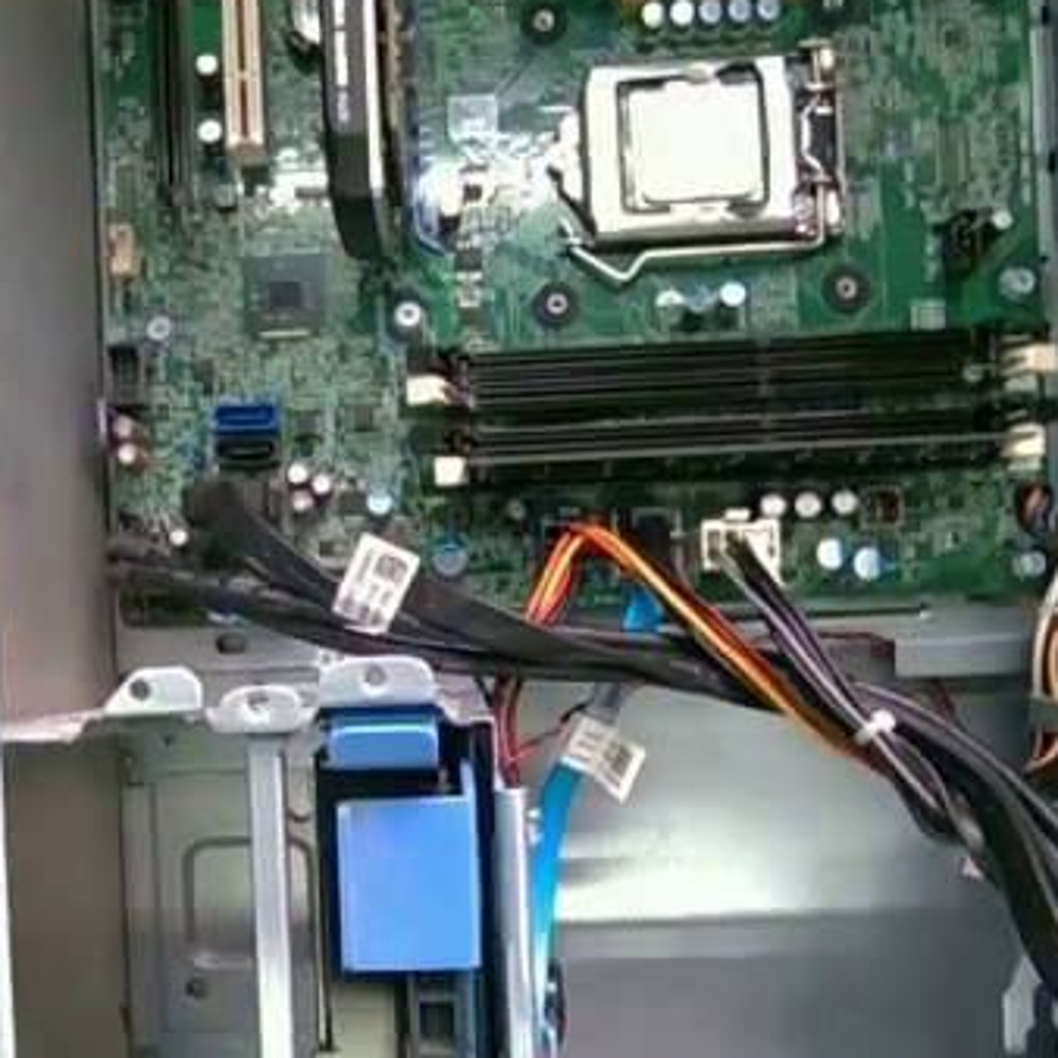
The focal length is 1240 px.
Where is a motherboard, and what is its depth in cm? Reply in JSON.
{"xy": [527, 220], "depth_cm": 32.3}
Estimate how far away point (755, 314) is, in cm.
32.0
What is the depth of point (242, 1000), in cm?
34.4
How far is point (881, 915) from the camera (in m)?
0.34
